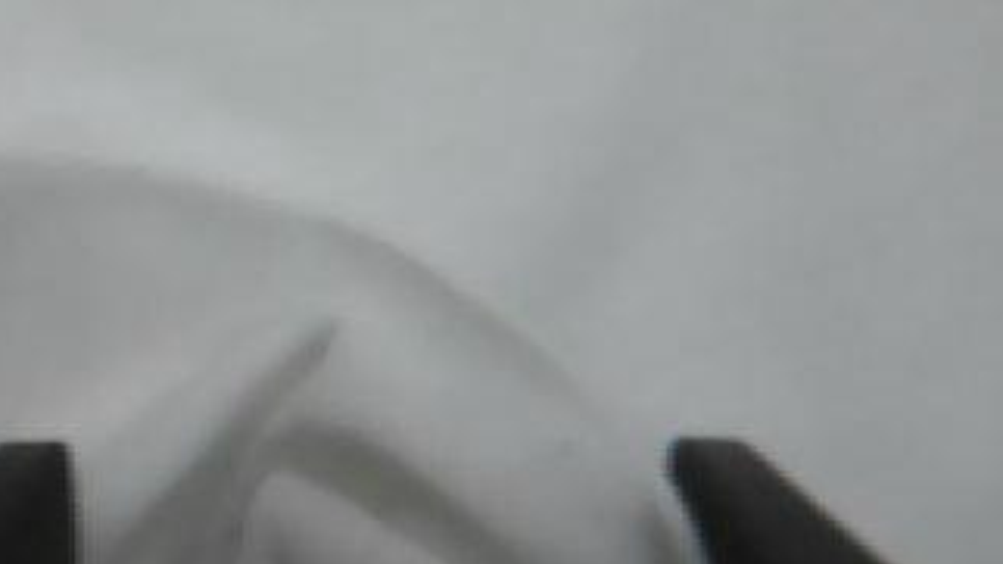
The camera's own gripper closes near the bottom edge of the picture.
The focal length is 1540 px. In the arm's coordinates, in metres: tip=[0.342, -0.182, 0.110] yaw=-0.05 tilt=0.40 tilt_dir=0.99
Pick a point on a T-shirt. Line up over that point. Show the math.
T-shirt: pixel (350, 4)
Spot straight below the gripper: (310, 455)
Error right in the picture: about 0.006 m
Error up in the picture: about 0.045 m
Picture right, in the arm's axes = (cos(yaw), sin(yaw)) = (cos(-0.05), sin(-0.05)) = (0.999, -0.050)
Picture up, in the arm's axes = (-sin(yaw), cos(yaw)) = (0.050, 0.999)
Move = error right * picture right + error up * picture up = 0.006 * (0.999, -0.050) + 0.045 * (0.050, 0.999) = (0.008, 0.045) m
New position = tip + move = (0.342, -0.182) + (0.008, 0.045) = (0.350, -0.137) m
Distance to move = sqrt(0.008^2 + 0.045^2) = 0.046 m
Lined up before the move (within 0.02 m)? 0.046 >= 0.02, so no
